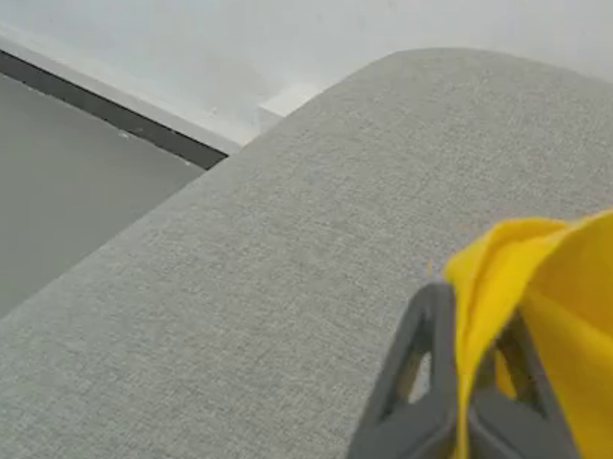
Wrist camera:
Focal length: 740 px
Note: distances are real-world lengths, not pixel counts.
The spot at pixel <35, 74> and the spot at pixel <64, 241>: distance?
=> Approximately 339 millimetres.
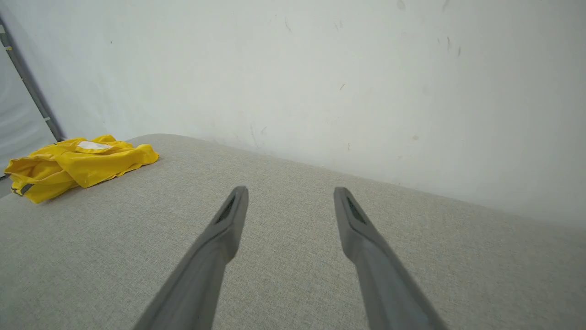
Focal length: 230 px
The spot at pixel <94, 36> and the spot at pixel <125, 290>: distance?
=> Approximately 923 millimetres.
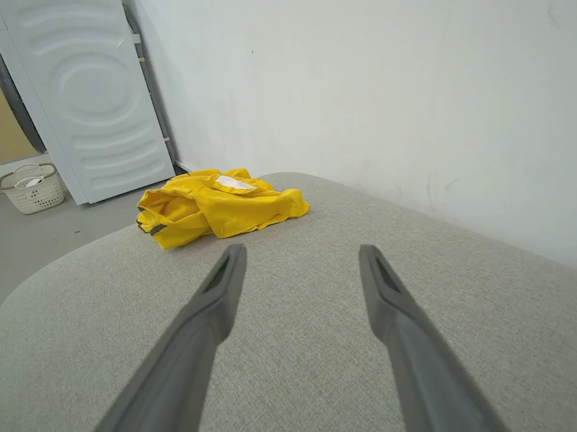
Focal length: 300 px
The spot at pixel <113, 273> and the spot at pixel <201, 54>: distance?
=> Approximately 913 millimetres.
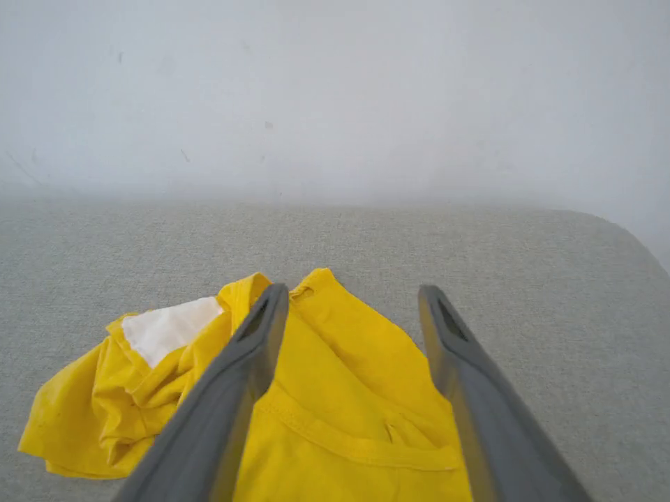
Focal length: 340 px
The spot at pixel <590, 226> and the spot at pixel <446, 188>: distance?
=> Approximately 174 millimetres.
